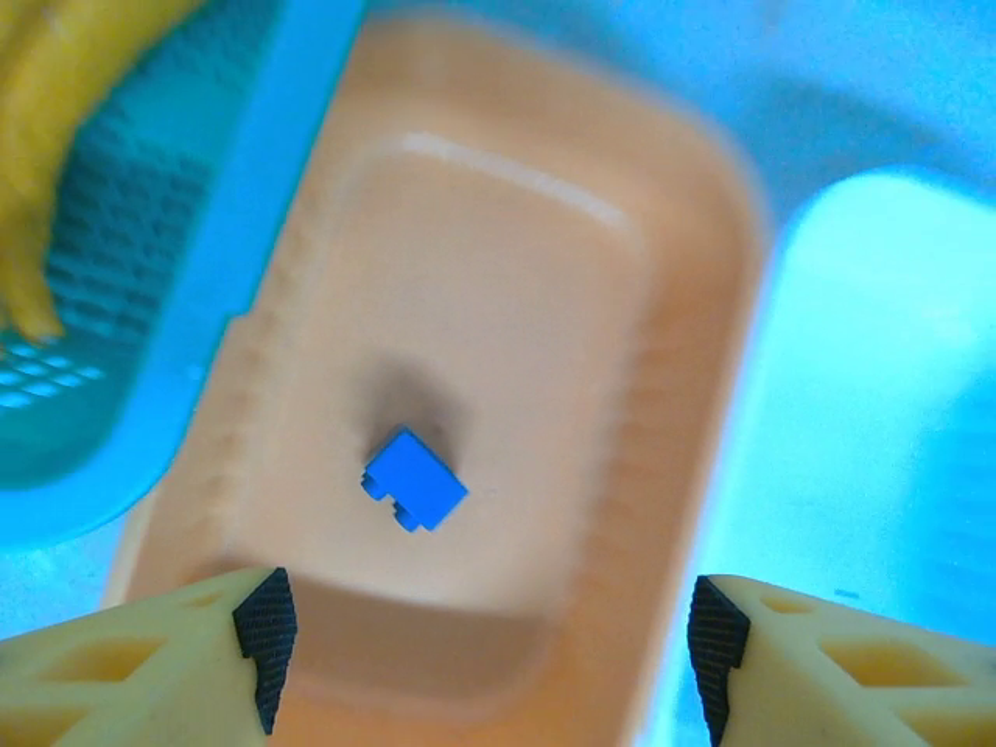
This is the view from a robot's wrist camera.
Q1. Is the gripper more to the left than the small blue lego is? Write 1 for yes and 0 for no.
A1. 0

Q2. Ignoring left-right and up-down, how far ahead of the fingers along the tool axis is the small blue lego? Tell me briefly.
A2. Around 0.104 metres forward.

